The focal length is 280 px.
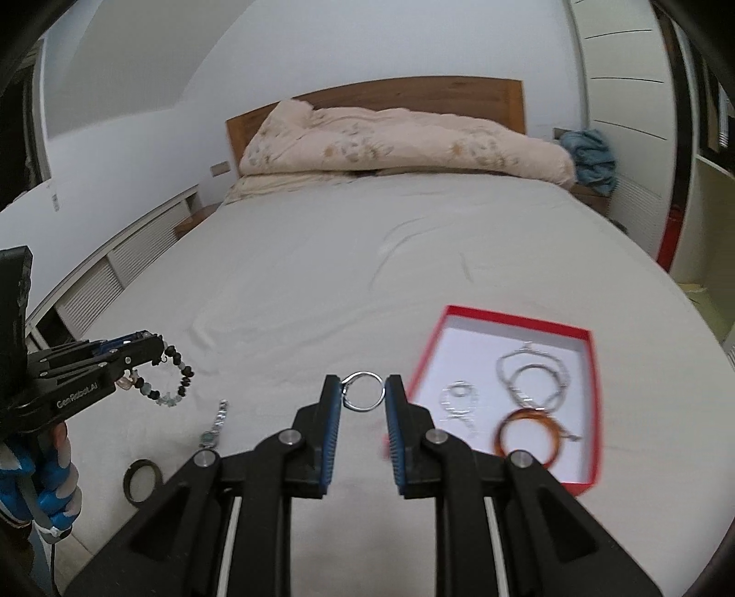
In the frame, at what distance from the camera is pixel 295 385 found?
33.9 centimetres

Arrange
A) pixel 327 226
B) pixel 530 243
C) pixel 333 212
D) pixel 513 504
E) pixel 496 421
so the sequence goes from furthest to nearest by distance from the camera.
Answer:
pixel 333 212, pixel 327 226, pixel 530 243, pixel 496 421, pixel 513 504

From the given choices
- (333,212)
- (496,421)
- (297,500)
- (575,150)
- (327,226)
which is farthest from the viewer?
(575,150)

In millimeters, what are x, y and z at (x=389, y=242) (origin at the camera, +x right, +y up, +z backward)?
(56, 148, -615)

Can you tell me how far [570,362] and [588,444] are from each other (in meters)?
0.12

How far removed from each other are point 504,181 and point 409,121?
0.57m

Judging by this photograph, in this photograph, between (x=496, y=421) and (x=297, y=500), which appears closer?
(x=297, y=500)

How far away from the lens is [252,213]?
1038mm

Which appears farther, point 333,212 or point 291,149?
point 291,149

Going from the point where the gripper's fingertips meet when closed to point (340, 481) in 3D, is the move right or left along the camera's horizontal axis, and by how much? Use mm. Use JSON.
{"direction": "left", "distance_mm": 24}

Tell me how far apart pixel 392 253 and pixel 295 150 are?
972mm

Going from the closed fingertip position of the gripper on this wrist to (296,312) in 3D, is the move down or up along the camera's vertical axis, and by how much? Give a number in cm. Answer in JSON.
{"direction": "up", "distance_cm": 3.2}

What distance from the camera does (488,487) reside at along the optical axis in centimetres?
6.2

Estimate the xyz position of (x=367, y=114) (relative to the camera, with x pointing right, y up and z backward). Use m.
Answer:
(0.017, 1.010, -1.216)

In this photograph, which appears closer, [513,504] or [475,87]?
[513,504]

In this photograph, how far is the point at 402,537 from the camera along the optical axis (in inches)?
7.18

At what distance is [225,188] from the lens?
1.76m

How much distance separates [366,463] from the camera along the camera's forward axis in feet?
0.81

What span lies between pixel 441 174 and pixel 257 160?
2.945 ft

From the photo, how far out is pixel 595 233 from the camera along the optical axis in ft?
1.83

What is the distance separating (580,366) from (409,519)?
0.27 meters

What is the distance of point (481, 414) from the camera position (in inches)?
10.44

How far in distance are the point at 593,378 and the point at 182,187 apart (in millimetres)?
2285

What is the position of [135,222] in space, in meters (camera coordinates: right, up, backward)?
(-1.377, 0.525, -1.229)

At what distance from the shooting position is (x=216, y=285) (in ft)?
1.95

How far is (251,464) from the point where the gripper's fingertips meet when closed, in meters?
0.07

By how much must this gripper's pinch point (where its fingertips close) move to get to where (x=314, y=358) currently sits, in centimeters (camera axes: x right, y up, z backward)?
(-6.8, -3.0, -24.3)
